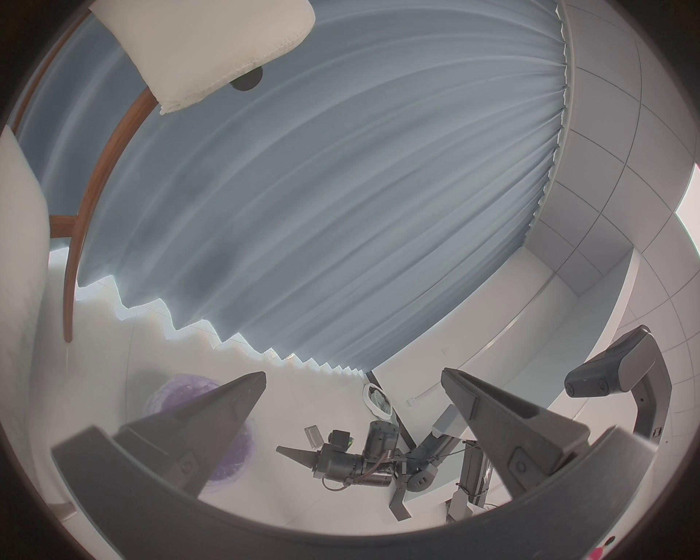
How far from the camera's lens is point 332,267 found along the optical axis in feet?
2.389

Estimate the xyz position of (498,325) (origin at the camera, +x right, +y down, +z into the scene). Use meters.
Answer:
(1.655, 0.504, 1.744)

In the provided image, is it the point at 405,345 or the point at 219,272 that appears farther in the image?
the point at 405,345

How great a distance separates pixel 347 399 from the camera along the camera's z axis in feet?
4.466

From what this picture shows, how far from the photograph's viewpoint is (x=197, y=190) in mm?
309

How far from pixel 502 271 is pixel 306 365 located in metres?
2.372

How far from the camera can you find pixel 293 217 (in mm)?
473

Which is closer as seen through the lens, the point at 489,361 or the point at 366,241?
the point at 366,241

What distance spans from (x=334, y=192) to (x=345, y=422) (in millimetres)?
1354

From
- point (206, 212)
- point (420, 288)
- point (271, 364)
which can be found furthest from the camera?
point (420, 288)

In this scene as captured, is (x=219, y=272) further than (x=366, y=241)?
No

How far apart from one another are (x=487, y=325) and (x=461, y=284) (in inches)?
30.27

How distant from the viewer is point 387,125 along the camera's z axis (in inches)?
16.60

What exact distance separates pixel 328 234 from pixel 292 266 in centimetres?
16.7

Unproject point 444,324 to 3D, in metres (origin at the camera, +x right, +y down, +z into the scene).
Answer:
(1.072, 0.502, 1.991)

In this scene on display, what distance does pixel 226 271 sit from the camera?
0.479 m

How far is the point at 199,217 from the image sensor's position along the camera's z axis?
37.0cm

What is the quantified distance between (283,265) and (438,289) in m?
1.113

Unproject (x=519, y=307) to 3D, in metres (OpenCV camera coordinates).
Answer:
(1.937, 0.304, 1.704)

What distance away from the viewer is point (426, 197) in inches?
25.69

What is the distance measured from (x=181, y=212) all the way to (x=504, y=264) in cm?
282.0

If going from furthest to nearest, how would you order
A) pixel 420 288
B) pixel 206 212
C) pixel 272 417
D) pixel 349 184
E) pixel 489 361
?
1. pixel 489 361
2. pixel 420 288
3. pixel 272 417
4. pixel 349 184
5. pixel 206 212

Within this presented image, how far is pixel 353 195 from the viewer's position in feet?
1.914
